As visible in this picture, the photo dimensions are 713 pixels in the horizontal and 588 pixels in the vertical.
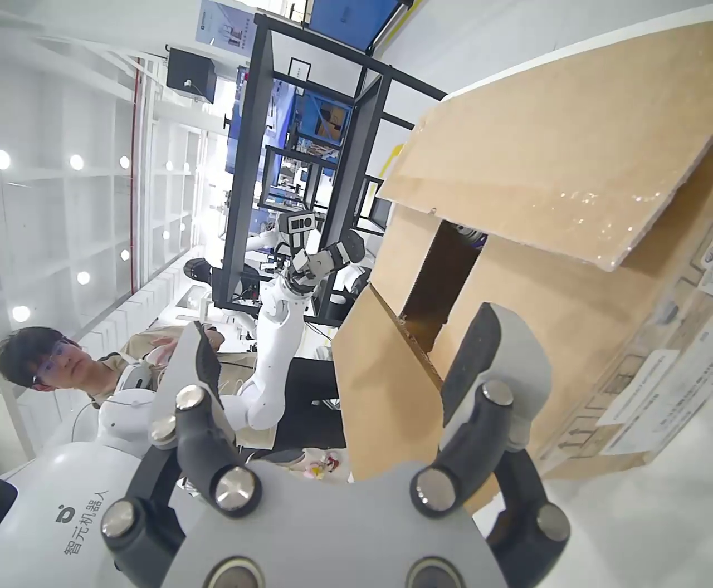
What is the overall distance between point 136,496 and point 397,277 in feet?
0.956

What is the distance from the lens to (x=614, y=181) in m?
0.109

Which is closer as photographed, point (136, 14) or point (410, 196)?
point (410, 196)

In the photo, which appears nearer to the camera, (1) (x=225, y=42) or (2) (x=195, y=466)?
(2) (x=195, y=466)

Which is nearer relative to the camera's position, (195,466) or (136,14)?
(195,466)

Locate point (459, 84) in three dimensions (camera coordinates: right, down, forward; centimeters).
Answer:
(65.3, -121.7, 152.0)

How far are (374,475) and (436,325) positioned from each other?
0.553ft

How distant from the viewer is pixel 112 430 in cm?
44.8

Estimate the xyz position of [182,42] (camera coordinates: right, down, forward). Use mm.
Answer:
(-1711, -2539, 2529)

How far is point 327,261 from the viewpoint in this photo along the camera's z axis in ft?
1.647

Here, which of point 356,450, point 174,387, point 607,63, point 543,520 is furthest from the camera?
point 356,450

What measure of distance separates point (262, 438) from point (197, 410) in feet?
3.185

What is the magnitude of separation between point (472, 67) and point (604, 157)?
1.897 m

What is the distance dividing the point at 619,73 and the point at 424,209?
0.150m

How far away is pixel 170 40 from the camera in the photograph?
8.160ft

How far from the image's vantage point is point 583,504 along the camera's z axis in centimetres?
22.8

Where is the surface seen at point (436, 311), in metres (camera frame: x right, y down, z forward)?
(0.105, 0.028, 0.327)

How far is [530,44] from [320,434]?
189.7cm

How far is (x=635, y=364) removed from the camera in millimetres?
117

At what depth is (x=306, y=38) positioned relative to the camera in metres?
0.638

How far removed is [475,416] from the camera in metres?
0.070

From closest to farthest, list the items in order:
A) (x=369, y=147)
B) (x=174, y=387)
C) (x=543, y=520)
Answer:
(x=543, y=520), (x=174, y=387), (x=369, y=147)

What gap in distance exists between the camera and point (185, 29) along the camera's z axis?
247.8 cm
